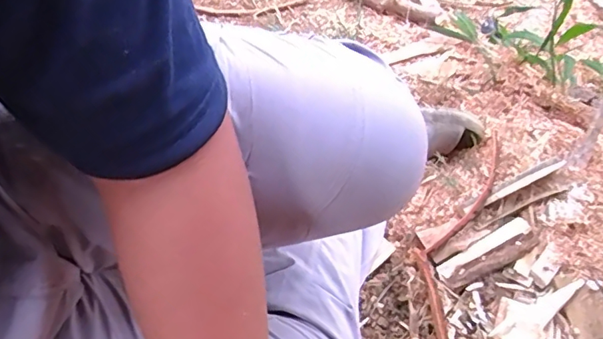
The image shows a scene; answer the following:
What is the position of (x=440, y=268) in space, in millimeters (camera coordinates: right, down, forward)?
(209, 149, 769)

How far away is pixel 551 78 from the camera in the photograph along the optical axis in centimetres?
99.0

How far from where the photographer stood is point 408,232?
82.8cm

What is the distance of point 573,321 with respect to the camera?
27.95 inches

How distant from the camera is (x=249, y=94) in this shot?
1.162ft

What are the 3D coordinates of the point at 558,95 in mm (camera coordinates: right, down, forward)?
(481, -139, 960)

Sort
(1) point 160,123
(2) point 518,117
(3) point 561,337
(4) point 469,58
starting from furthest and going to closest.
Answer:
(4) point 469,58, (2) point 518,117, (3) point 561,337, (1) point 160,123

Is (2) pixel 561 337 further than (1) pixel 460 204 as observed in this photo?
No

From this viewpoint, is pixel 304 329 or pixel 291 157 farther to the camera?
pixel 304 329

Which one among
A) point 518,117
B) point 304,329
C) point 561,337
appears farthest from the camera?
point 518,117

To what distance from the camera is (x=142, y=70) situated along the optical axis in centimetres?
24.9

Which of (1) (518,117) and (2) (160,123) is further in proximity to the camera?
(1) (518,117)

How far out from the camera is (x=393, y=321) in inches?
29.02

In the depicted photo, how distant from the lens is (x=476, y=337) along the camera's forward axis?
2.319 ft

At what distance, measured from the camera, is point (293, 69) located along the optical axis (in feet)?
1.21

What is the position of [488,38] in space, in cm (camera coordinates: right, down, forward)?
(39.1, -27.4, 107.3)

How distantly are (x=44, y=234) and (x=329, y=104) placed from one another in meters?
0.22

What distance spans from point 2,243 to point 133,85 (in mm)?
182

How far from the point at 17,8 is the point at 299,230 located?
9.93 inches

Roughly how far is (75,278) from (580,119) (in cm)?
89.0

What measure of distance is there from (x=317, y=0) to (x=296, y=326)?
85.8cm

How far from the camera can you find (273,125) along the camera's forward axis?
35.5 cm

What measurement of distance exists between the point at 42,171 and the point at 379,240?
54.1cm
